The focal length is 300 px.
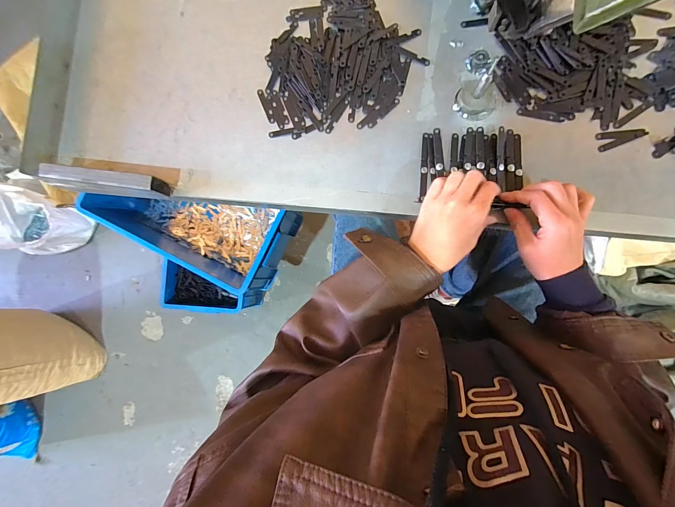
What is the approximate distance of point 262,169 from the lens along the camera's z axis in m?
0.407

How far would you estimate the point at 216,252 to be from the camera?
3.406ft

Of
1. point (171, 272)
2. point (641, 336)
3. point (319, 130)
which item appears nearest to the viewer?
point (641, 336)

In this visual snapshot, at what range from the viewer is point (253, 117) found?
1.364 feet

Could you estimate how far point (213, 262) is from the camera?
1.021m

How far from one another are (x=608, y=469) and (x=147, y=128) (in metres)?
0.593

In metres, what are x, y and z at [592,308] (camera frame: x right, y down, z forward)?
(0.260, 0.056, 0.309)

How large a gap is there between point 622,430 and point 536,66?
15.31 inches

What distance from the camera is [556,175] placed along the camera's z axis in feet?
1.183

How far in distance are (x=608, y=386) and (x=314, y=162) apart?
0.367m

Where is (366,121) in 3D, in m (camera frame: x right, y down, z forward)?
(0.038, -0.173, 0.396)

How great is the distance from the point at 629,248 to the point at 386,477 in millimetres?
1269

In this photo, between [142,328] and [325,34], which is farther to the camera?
[142,328]

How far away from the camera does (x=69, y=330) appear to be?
1.179 m

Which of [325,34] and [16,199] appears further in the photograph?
[16,199]

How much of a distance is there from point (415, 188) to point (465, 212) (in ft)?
0.296

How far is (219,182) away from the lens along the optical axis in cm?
41.1

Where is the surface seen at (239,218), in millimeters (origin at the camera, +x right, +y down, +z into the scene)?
(-339, -120, 1043)

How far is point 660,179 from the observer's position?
353 mm

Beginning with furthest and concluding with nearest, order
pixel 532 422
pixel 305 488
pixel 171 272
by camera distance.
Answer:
pixel 171 272
pixel 532 422
pixel 305 488

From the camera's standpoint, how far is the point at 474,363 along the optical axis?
27.2cm

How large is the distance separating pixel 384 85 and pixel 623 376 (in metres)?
0.388

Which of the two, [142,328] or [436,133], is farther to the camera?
[142,328]
